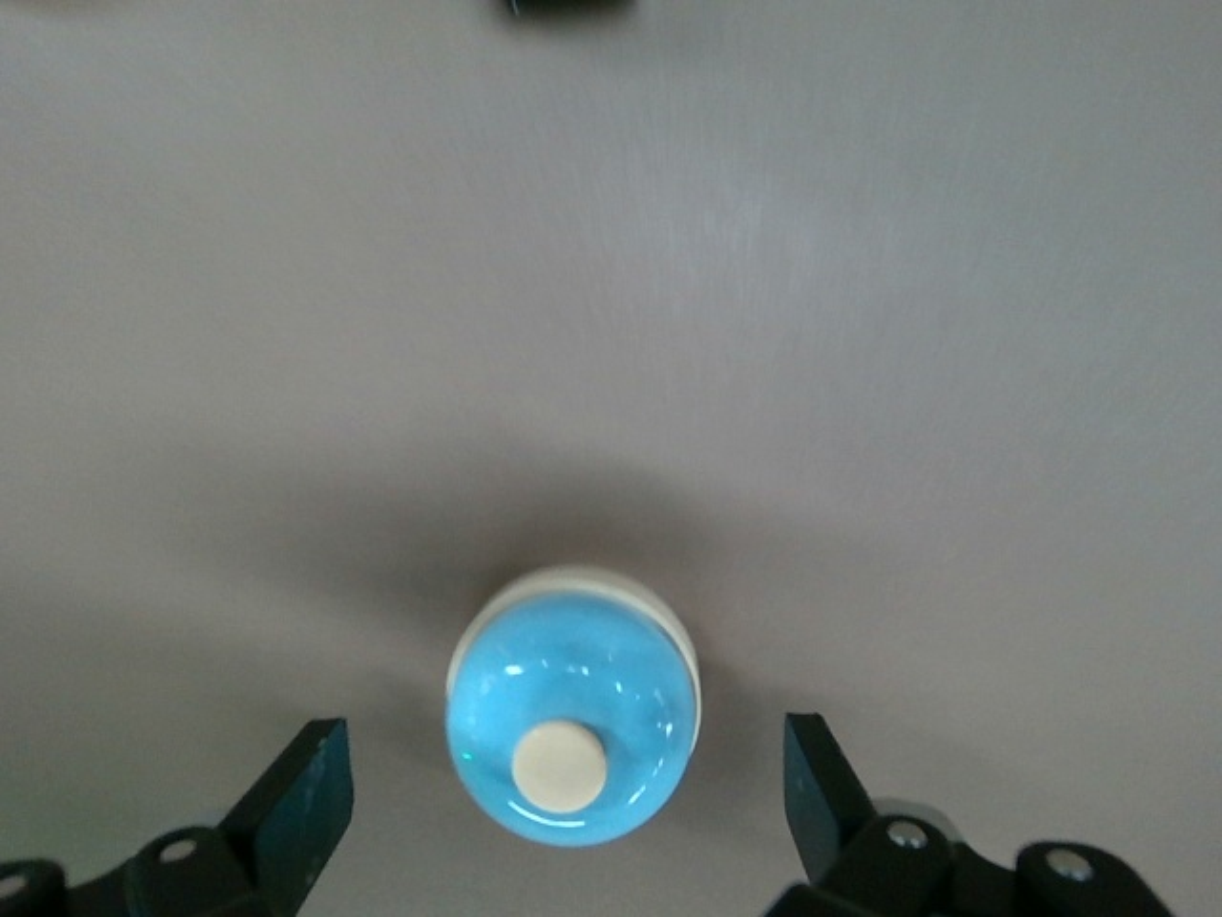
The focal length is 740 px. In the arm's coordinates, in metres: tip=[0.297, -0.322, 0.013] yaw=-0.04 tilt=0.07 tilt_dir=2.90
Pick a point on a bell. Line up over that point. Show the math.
Bell: at (569, 705)
Spot straight below the gripper: (566, 730)
Error right in the image ~ 0.003 m
Error up in the image ~ 0.011 m
Image right, in the arm's axes = (cos(yaw), sin(yaw)) = (cos(-0.04), sin(-0.04)) = (0.999, -0.040)
Image up, in the arm's axes = (-sin(yaw), cos(yaw)) = (0.040, 0.999)
Move = error right * image right + error up * image up = 0.003 * (0.999, -0.040) + 0.011 * (0.040, 0.999) = (0.003, 0.011) m
New position = tip + move = (0.297, -0.322) + (0.003, 0.011) = (0.300, -0.311) m
Length of the move = sqrt(0.003**2 + 0.011**2) = 0.011 m
Already lined up (within 0.02 m)? 0.011 < 0.02, so yes
